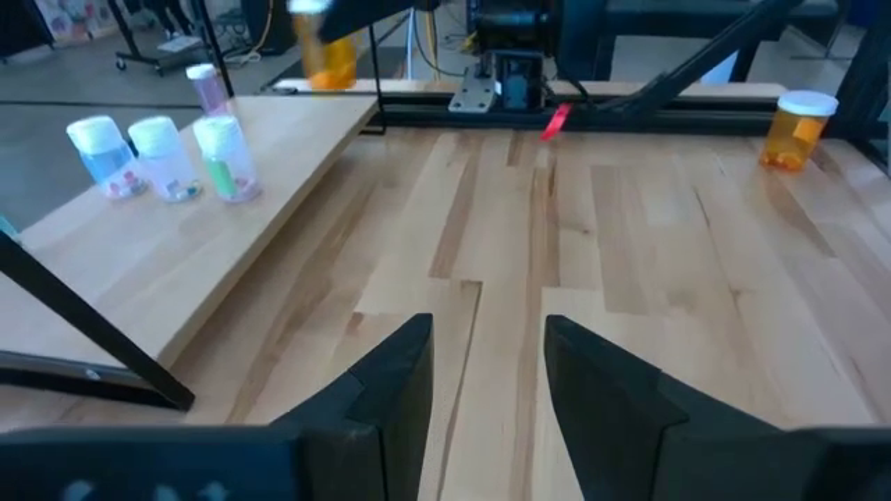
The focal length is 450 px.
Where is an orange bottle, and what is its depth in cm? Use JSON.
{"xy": [805, 106], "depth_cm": 40.9}
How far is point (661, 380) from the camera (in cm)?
7.1
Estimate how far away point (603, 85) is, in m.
0.646
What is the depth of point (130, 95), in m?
3.260
